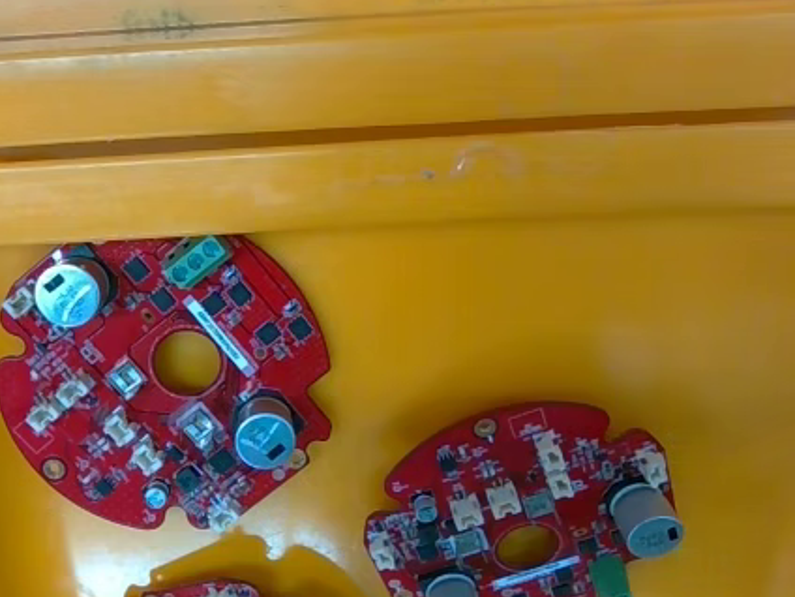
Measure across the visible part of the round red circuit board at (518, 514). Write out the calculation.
Physical size: about 9.0 cm
Edge pixels: (366, 543), (670, 487)
Apparent size = sqrt((670 - 366)^2 + (543 - 487)^2) = 309 px
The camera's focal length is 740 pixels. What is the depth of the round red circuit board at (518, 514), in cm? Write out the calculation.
Depth = focal length * physical size / apparent size = 740 * 9.0 / 309 = 21.6 cm
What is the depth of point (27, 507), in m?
0.234
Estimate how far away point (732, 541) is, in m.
0.234
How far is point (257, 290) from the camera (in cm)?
20.3
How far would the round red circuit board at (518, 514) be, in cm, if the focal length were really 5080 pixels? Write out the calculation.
Depth = focal length * physical size / apparent size = 5080 * 9.0 / 309 = 148.0 cm
